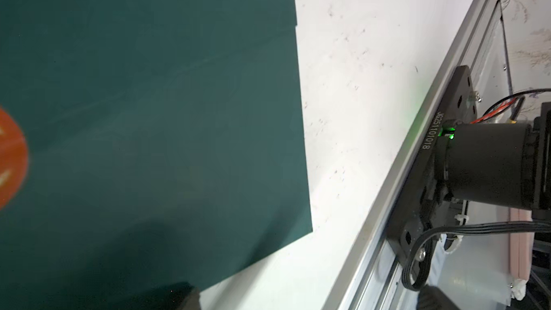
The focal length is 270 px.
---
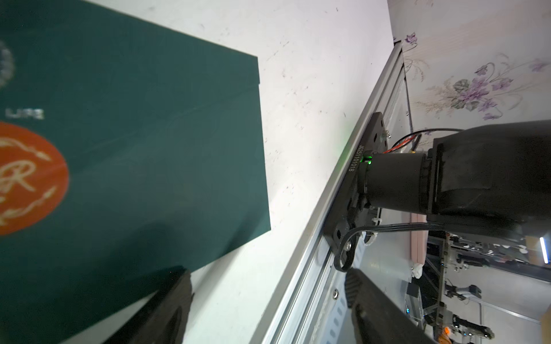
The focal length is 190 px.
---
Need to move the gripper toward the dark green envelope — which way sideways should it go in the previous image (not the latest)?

left

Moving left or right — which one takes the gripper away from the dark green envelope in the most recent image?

right

